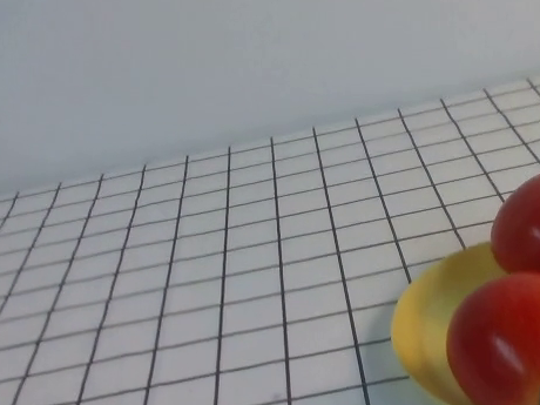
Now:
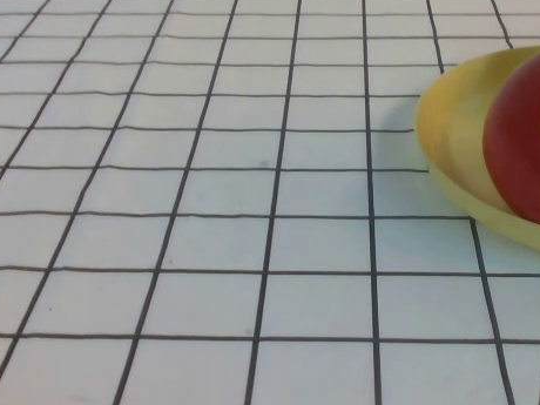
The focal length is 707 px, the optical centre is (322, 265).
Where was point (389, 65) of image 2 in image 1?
[362, 275]
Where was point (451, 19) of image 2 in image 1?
[406, 219]
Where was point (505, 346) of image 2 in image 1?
out of view
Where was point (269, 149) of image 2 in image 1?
[278, 381]
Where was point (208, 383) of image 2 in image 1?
out of view
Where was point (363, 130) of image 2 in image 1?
[352, 346]
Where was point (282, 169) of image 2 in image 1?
[292, 398]
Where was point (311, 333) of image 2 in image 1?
out of view
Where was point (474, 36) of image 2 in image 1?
[428, 233]
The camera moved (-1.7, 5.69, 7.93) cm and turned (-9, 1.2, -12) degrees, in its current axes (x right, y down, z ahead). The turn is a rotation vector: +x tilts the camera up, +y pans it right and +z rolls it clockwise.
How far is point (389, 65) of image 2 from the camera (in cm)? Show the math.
Match in image 1: (362, 275)
Lens distortion: small
Without the rotation = (362, 275) rotated by (9, -1.2, 12) degrees = (356, 171)
Parallax in y = 171 − 65 = 106 px
Pixels from centre = 171 − 265 = -94 px
Depth = (focal length × move down − pixels from centre × move ahead) / parallax = (707 × 5.69 − (-94) × 7.93) / 106 = (4022.83 − (-745.42)) / 106 = 4768.25 / 106 = 45.0 cm
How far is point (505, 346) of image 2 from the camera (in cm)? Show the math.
Match in image 1: out of view, so can't triangulate
Estimated depth ≈ 27.7 cm
